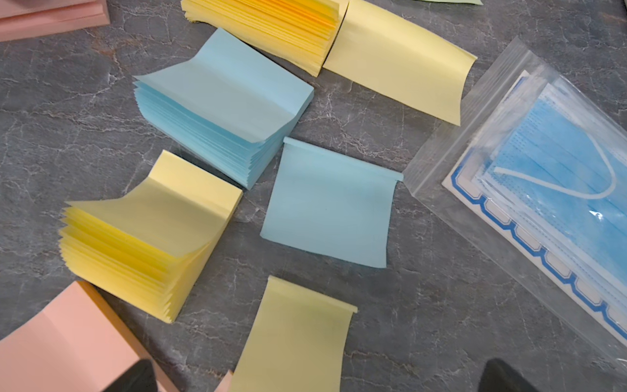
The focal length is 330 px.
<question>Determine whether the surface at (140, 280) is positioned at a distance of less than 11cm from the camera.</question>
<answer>no</answer>
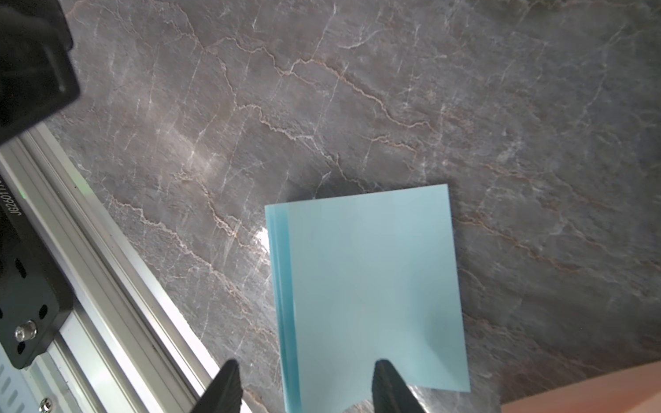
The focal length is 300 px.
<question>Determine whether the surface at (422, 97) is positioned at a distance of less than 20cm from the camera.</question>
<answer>yes</answer>
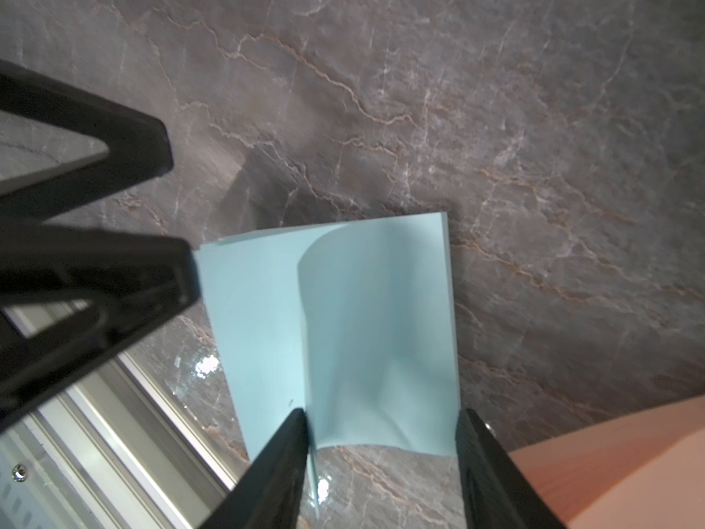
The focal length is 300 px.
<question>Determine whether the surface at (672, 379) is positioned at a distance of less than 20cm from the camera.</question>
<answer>yes</answer>
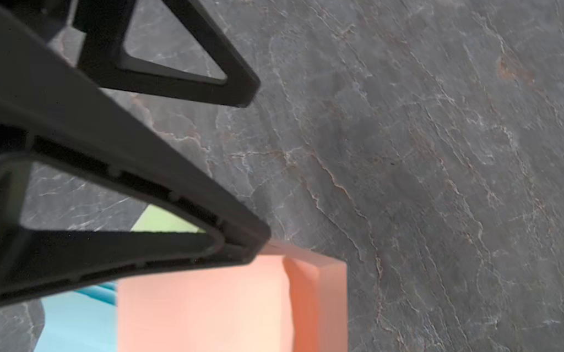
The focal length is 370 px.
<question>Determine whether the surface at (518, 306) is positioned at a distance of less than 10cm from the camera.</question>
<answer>no</answer>
